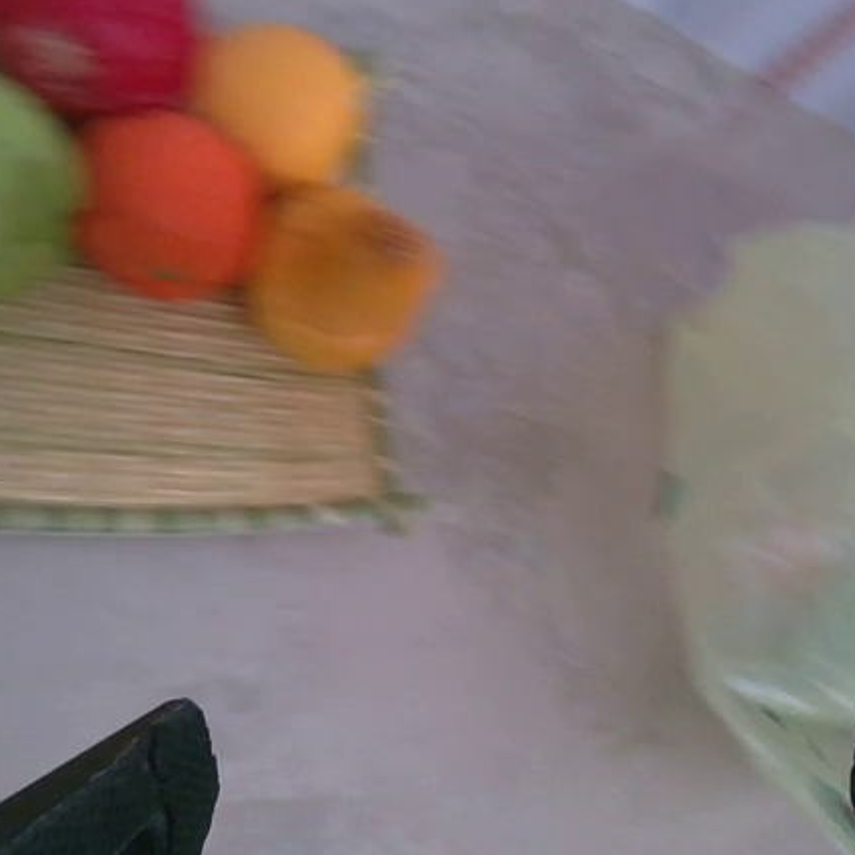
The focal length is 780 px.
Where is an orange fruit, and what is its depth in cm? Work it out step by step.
Pixel: (174, 216)
Endpoints: (170, 112), (170, 298)
Apparent size = 298 - 112 = 186 px
Physical size ≈ 5.9 cm
Depth = focal length × physical size / apparent size = 780 × 5.9 / 186 = 24.7 cm
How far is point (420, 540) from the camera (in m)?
0.33
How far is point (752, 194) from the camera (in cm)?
58.7
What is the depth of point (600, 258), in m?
0.45
